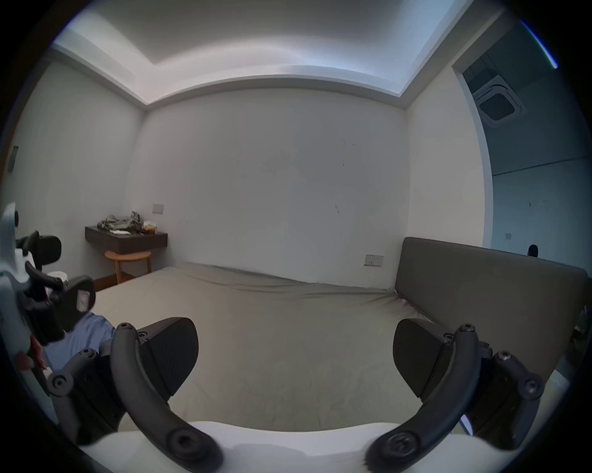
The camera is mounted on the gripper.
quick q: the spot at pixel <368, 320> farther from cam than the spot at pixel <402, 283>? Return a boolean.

False

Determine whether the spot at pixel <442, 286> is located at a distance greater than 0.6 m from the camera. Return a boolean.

True

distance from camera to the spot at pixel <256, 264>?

1.47 m.

